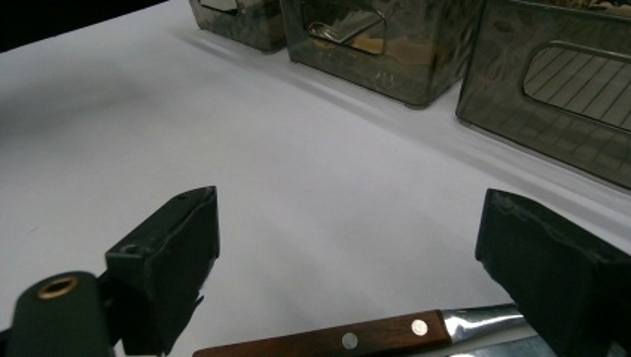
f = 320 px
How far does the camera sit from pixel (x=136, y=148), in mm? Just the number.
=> 241
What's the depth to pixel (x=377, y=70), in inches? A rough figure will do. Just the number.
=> 9
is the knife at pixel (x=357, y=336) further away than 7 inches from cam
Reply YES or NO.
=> NO
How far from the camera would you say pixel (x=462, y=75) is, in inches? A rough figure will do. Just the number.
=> 10
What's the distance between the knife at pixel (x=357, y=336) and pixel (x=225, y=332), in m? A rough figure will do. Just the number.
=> 0.06
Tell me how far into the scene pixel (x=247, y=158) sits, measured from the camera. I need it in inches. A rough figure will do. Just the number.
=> 9
